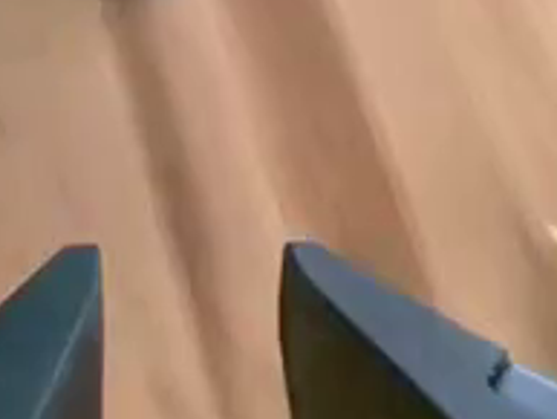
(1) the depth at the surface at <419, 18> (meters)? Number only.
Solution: 0.383
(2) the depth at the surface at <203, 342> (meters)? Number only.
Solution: 0.332
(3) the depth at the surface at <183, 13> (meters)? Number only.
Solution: 0.366
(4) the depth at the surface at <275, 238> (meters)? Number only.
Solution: 0.347
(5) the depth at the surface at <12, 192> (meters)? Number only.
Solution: 0.334
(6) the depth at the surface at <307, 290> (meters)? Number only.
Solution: 0.096
